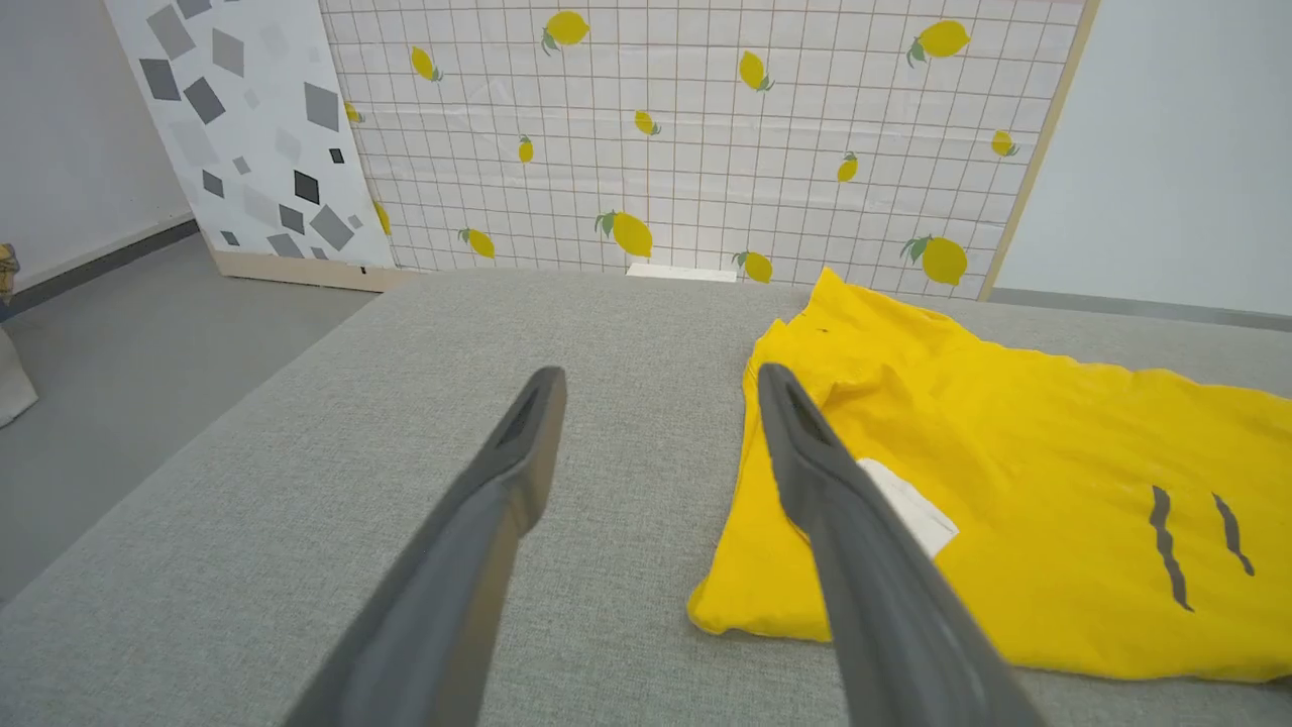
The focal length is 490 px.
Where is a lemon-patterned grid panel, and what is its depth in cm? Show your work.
Location: (686, 131)
Edge pixels: (361, 148), (1038, 148)
Size in pixels = 1038 - 361 = 677 px
True size ≈ 124.6 cm
Depth = focal length × true size / size in pixels = 490 × 124.6 / 677 = 90.2 cm
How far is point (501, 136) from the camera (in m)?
0.931
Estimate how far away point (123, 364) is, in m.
1.011
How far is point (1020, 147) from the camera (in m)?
0.776
